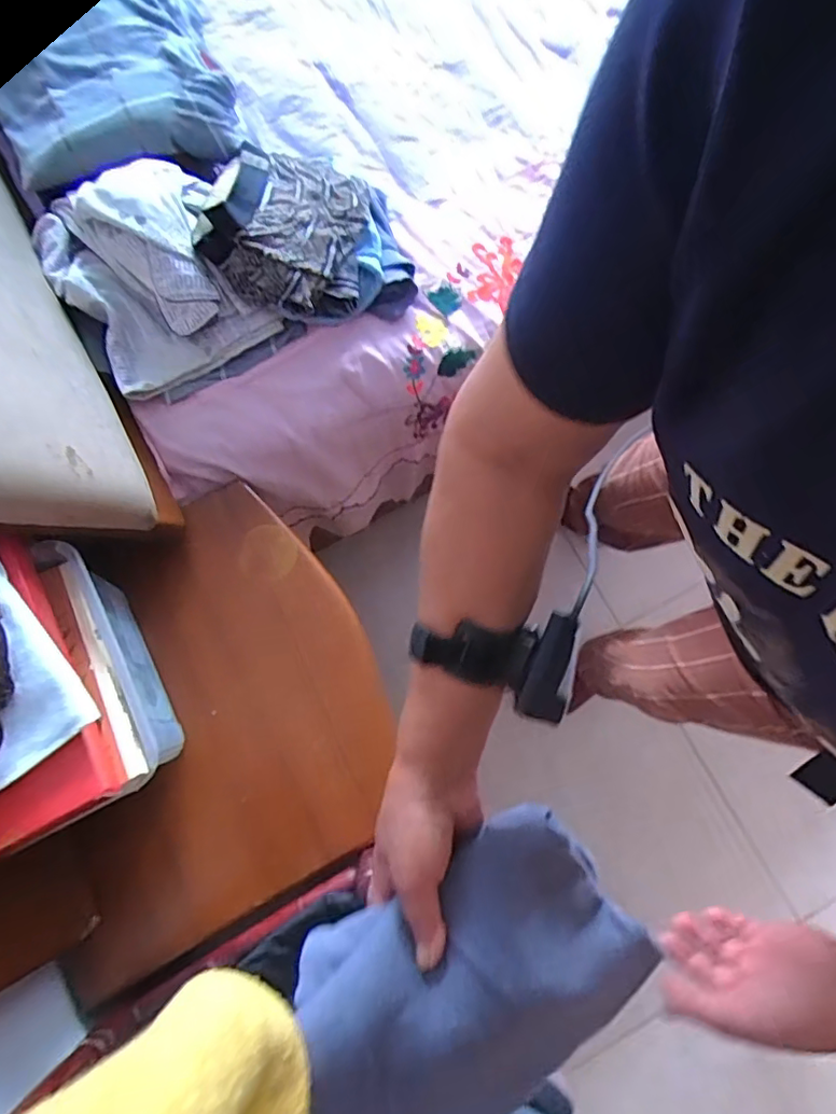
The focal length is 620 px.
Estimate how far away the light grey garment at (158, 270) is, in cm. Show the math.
Edges: (124, 165), (199, 378)
Actual size ~ 27.0 cm
Apparent size = sqrt((199 - 124)**2 + (378 - 165)**2) = 226 px
Distance from the camera = focal length * actual size / apparent size = 620 * 27.0 / 226 = 74.1 cm
